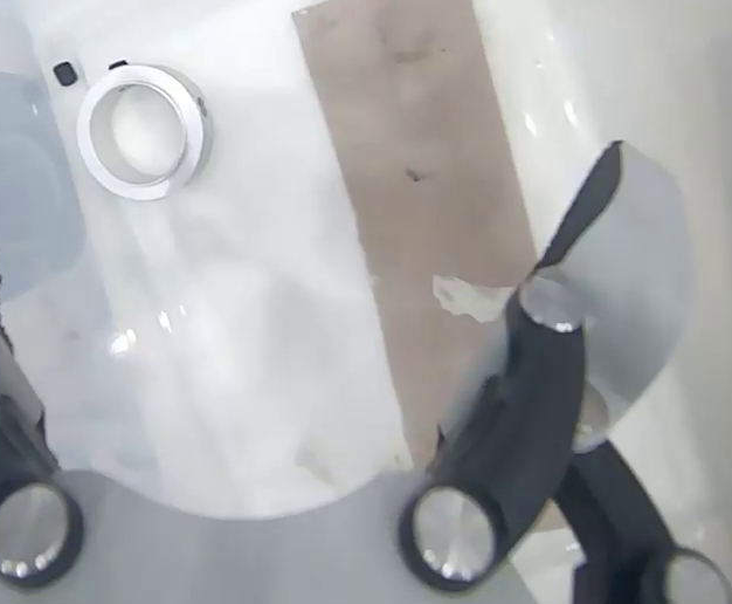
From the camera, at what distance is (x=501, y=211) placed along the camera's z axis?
205 mm

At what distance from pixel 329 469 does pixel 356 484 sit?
0.038ft

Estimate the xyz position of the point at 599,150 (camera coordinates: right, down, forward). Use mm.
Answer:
(79, -51, 198)

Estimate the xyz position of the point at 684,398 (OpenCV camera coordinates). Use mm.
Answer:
(111, 32, 232)

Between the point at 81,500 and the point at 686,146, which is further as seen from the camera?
the point at 686,146

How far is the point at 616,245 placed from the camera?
89mm

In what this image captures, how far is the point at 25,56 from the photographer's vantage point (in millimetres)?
178

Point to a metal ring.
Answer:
(145, 180)

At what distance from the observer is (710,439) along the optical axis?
0.239 metres

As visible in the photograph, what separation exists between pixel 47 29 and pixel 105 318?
11.7cm

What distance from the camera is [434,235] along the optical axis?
208mm

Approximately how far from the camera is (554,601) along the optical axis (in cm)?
26.7

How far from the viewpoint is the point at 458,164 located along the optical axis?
199 mm

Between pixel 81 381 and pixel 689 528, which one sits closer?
pixel 81 381

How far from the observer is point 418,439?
0.238m

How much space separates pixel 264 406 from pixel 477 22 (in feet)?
0.536

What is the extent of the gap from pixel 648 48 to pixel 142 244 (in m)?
0.190

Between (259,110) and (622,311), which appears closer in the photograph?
(622,311)
